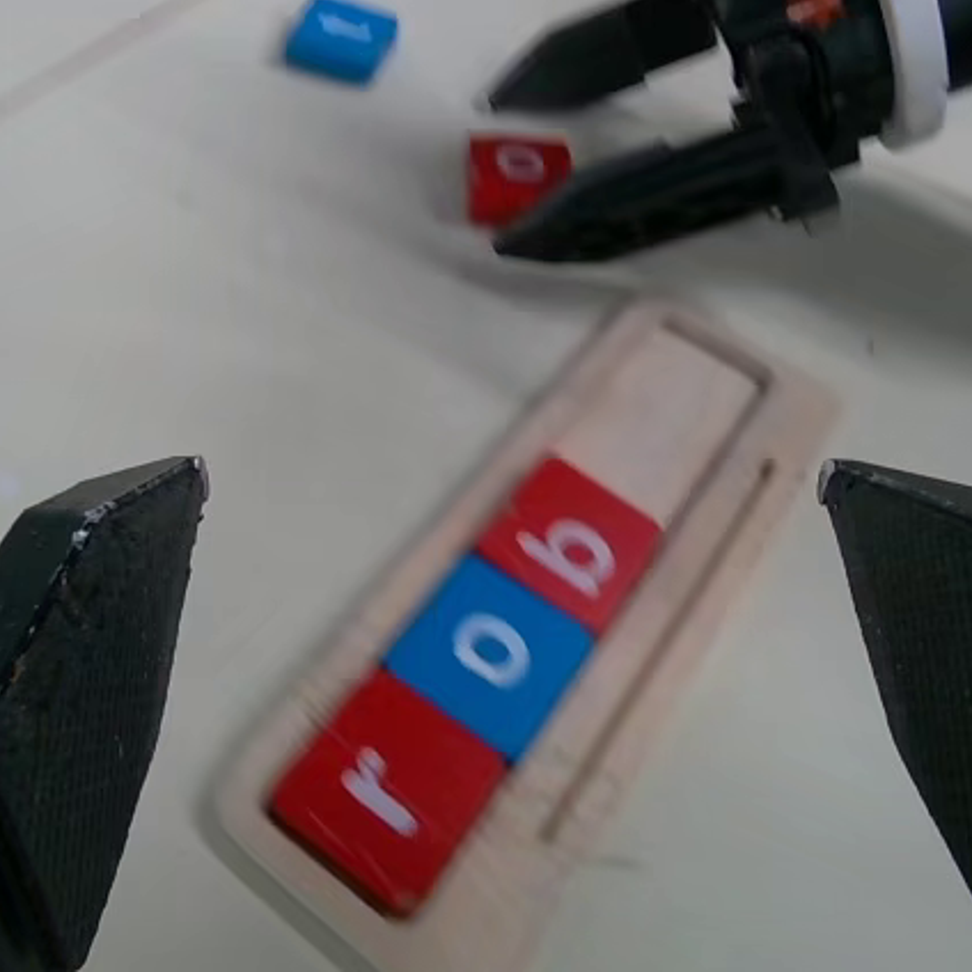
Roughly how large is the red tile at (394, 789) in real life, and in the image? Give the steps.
Actual size ≈ 3.2 cm
Opposite edges: (330, 866), (453, 721)
Size in the image = √((453 - 330)² + (866 - 721)²) = 190 px
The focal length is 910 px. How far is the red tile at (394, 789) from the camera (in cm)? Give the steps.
Distance from the camera = focal length × actual size / size in the image = 910 × 3.2 / 190 = 15.3 cm
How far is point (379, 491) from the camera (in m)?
0.20
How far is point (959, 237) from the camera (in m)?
0.27
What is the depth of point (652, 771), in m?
0.17
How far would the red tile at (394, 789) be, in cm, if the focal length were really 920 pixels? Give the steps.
Distance from the camera = focal length × actual size / size in the image = 920 × 3.2 / 190 = 15.5 cm
